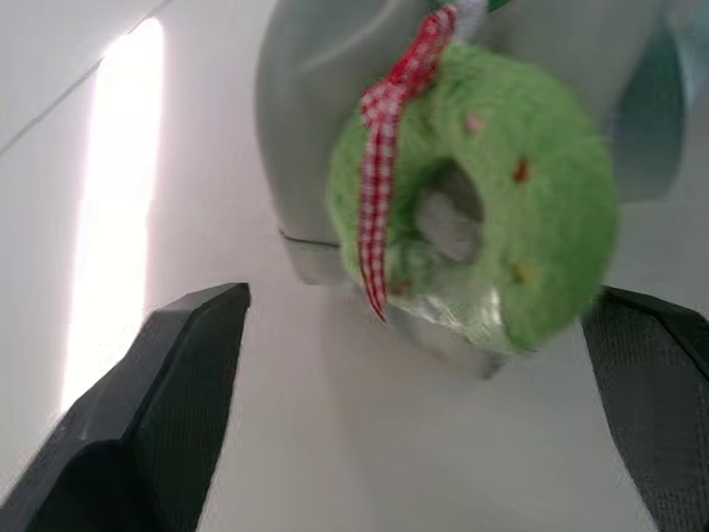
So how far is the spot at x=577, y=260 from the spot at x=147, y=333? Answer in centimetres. 6.4 centimetres.
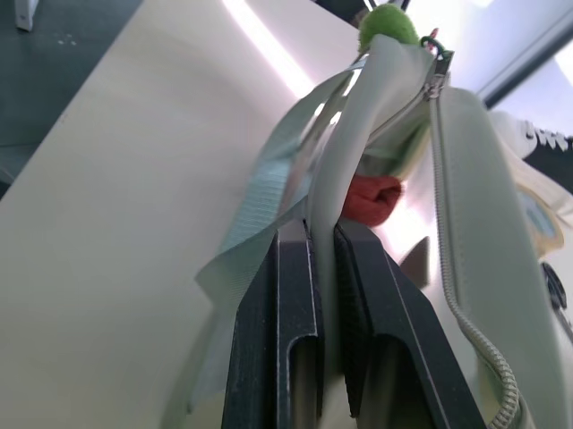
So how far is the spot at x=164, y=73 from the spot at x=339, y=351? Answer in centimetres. 31.5 centimetres.
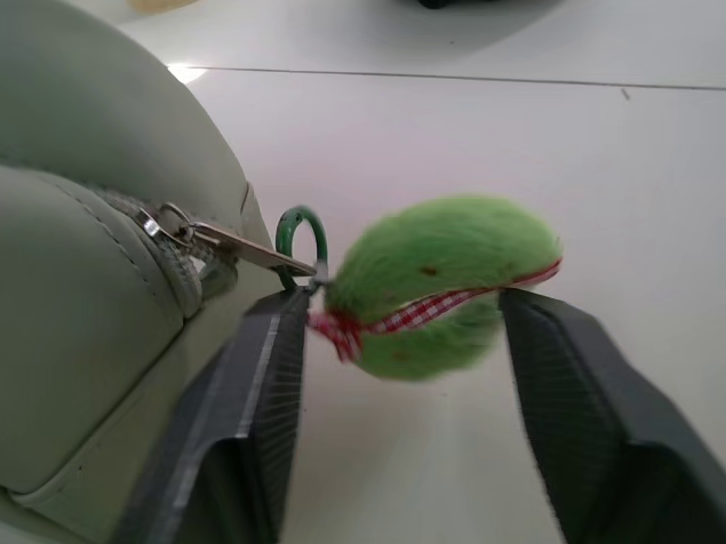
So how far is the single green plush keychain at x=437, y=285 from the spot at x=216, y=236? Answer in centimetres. 4.8 centimetres.
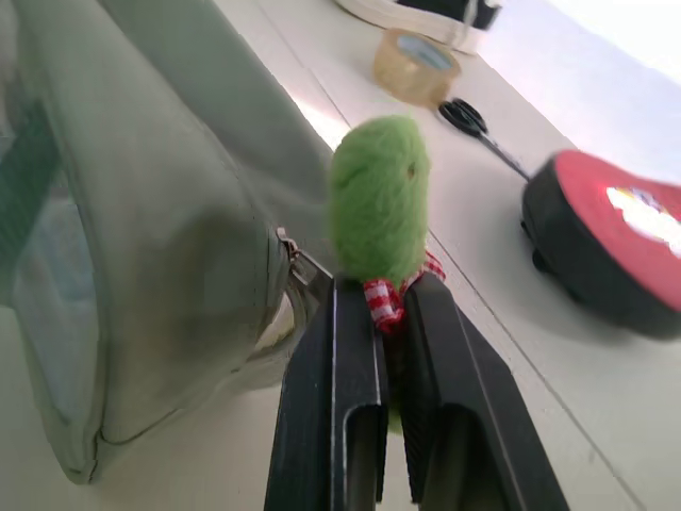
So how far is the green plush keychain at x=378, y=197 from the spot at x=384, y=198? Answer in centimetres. 0.1 centimetres.
